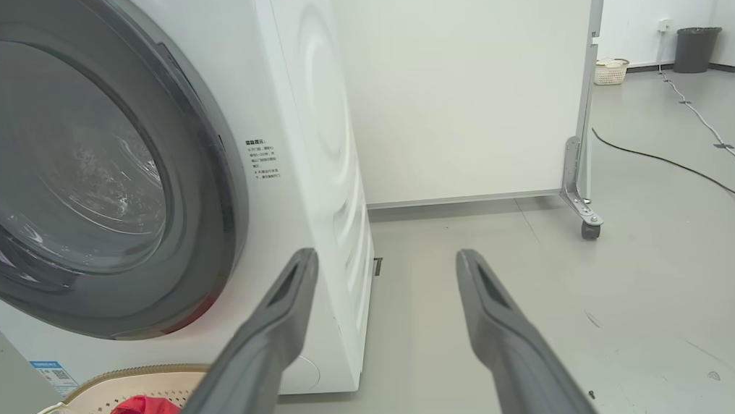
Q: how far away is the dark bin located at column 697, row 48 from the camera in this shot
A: Roughly 91.4 inches.
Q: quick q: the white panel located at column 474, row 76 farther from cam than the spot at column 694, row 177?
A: No.
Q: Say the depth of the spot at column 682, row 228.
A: Roughly 33.6 inches.
